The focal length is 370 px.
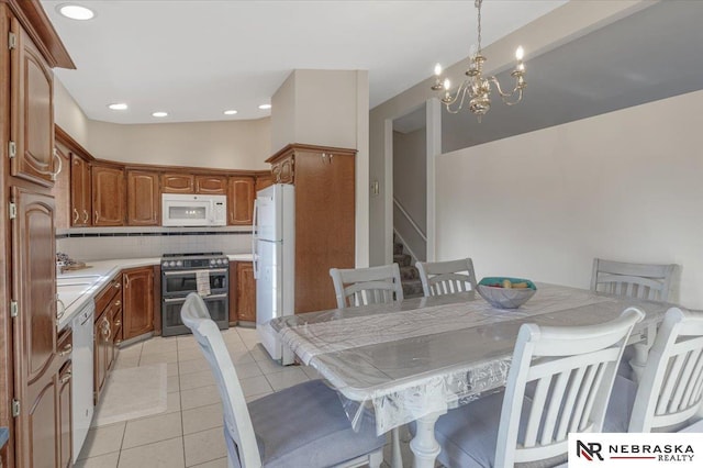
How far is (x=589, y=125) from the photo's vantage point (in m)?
2.80

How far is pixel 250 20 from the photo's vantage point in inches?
104

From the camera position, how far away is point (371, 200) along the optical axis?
5.37 metres

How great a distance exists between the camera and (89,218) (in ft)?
12.8

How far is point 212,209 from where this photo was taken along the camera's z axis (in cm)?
482

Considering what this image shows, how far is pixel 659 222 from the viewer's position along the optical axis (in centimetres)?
239

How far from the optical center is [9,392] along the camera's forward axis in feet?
3.62

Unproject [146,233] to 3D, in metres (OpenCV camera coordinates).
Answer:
(-2.64, -0.01, 4.78)

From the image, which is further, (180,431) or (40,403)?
(180,431)

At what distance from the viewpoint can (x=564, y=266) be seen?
2.99 metres

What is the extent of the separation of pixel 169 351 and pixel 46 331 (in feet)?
8.98

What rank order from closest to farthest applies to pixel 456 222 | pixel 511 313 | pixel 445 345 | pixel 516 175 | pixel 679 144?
pixel 445 345 → pixel 511 313 → pixel 679 144 → pixel 516 175 → pixel 456 222

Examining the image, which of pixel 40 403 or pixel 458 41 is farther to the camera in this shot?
pixel 458 41

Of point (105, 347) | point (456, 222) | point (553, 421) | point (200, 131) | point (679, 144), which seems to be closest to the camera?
point (553, 421)

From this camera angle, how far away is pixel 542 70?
13.8ft

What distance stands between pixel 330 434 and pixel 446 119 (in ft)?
17.6

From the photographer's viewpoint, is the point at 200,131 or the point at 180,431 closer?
the point at 180,431

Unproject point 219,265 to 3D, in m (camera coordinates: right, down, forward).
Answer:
(-1.62, 0.38, 4.55)

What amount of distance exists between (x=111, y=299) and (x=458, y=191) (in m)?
3.46

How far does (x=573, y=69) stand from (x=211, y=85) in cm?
392

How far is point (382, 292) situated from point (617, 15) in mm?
2569

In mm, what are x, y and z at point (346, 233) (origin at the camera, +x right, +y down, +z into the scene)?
(-49, -5, 3662)

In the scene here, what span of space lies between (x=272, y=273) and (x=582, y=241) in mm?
2579
